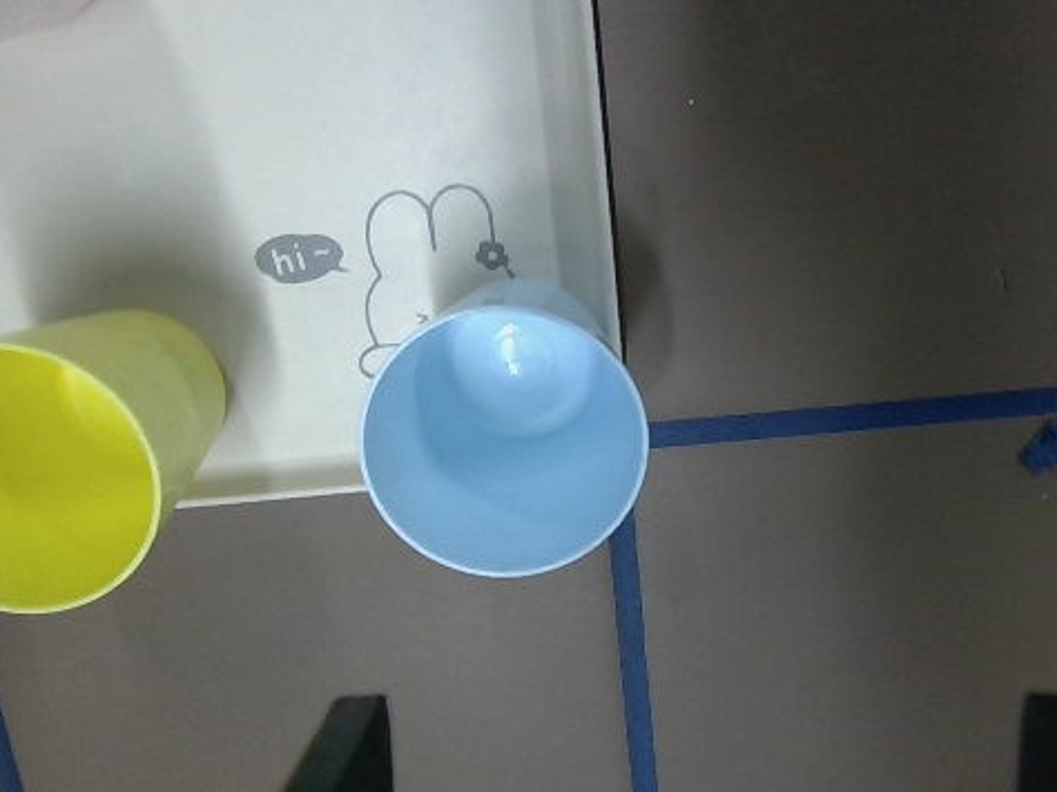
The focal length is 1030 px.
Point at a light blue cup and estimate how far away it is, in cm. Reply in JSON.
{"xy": [509, 431], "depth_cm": 33.7}
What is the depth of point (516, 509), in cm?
30.1
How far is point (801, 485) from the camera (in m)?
0.365
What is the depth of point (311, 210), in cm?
32.8
